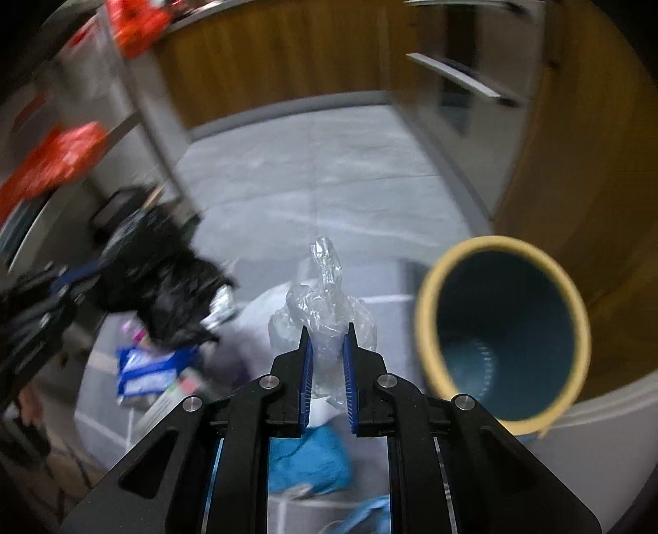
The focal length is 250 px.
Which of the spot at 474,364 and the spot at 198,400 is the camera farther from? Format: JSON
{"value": "spot at 474,364"}

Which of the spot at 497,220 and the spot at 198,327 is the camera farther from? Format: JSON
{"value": "spot at 497,220"}

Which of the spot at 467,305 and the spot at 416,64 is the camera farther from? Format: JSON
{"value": "spot at 416,64"}

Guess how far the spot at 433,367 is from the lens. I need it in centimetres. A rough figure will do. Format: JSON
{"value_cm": 22}

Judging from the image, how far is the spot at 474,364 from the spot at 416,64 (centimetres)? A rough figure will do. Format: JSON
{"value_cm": 98}

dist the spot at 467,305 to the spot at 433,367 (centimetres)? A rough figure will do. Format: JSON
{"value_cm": 21}

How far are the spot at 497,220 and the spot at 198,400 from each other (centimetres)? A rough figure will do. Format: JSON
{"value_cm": 62}

